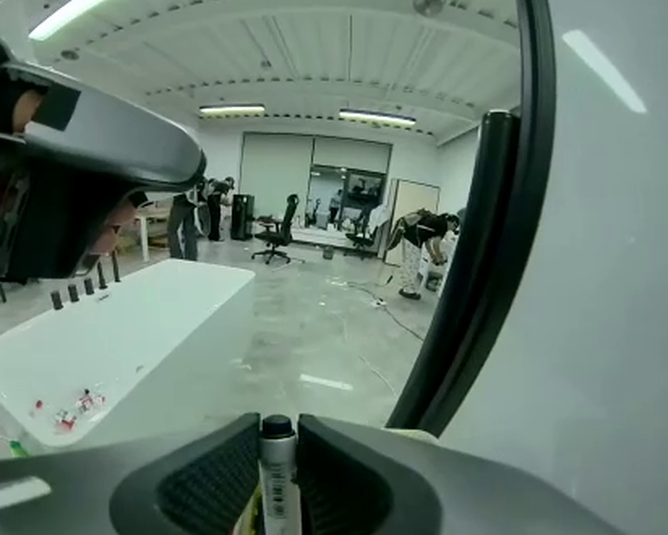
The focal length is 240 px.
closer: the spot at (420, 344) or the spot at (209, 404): spot at (209, 404)
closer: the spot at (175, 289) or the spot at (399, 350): spot at (175, 289)
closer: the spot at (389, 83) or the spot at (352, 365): spot at (352, 365)
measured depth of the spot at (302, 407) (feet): 4.2
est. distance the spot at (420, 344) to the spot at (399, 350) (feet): 1.0
